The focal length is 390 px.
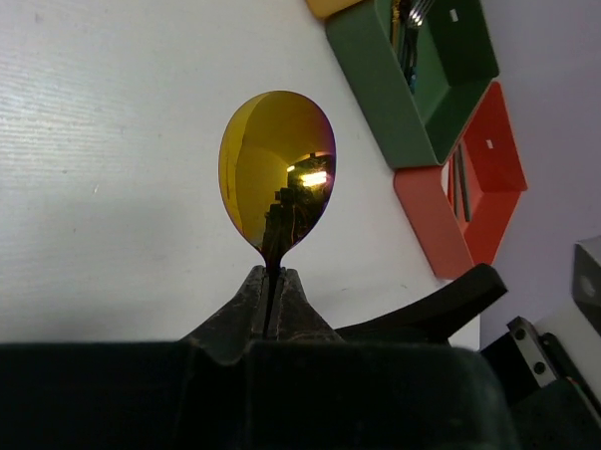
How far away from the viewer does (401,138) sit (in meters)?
0.418

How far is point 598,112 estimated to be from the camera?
0.580 meters

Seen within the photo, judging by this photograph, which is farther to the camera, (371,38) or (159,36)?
(371,38)

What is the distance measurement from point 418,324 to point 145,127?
0.211 meters

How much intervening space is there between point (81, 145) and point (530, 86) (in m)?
0.671

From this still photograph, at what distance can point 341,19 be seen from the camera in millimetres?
358

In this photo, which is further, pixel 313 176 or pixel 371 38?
pixel 371 38

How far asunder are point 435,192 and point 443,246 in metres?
0.088

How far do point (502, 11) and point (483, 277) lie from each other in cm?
63.6

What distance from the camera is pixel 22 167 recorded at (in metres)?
0.211

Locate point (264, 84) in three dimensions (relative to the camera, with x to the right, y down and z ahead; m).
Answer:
(-0.030, -0.118, 0.328)

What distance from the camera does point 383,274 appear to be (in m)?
0.453

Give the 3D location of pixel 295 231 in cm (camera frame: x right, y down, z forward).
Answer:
(-0.2, 0.2, 12.8)

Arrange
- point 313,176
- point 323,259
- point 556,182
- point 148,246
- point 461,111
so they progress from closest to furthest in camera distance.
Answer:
point 313,176
point 148,246
point 323,259
point 461,111
point 556,182

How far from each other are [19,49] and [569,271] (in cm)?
72.0

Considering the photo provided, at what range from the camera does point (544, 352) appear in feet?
0.623

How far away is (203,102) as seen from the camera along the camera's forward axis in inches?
11.37

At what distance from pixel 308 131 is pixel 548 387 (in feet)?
0.510

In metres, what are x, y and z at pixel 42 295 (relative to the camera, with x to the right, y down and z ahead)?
(-0.148, 0.040, 0.218)

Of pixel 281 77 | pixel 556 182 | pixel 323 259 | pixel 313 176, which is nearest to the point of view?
pixel 313 176

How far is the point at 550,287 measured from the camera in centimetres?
63.0

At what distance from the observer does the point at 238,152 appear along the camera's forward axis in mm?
128

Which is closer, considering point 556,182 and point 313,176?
point 313,176
